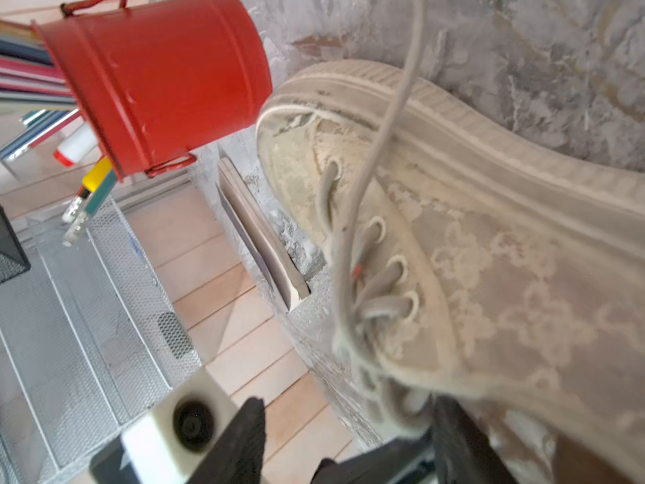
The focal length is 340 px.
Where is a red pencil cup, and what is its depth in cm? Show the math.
Position in the image: (165, 68)
Edges: (80, 109), (249, 16)
Span in the image = √((249 − 80)² + (109 − 16)²) = 193 px
Actual span ≈ 11.7 cm
Depth = focal length × actual span / span in the image = 340 × 11.7 / 193 = 20.6 cm
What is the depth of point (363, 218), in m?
0.118
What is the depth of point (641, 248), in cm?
7.8
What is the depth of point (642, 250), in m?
0.077
